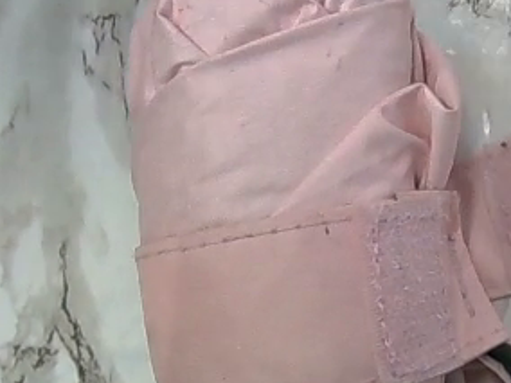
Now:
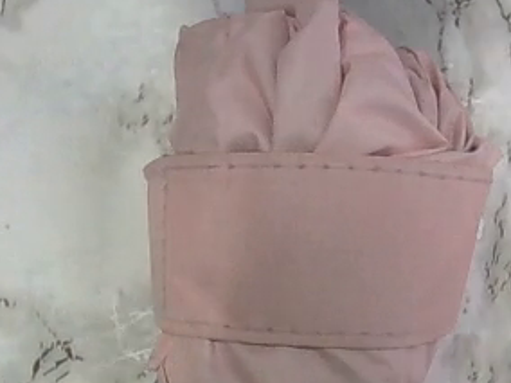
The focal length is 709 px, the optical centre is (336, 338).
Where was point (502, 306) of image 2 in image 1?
out of view
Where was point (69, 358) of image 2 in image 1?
out of view
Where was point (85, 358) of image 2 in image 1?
out of view
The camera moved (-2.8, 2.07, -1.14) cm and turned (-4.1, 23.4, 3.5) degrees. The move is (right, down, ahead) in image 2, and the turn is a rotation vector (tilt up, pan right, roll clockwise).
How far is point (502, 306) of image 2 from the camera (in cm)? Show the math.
In image 1: out of view, so can't triangulate
Estimated depth ≈ 16.0 cm
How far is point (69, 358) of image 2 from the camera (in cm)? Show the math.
In image 1: out of view, so can't triangulate
Estimated depth ≈ 16.7 cm
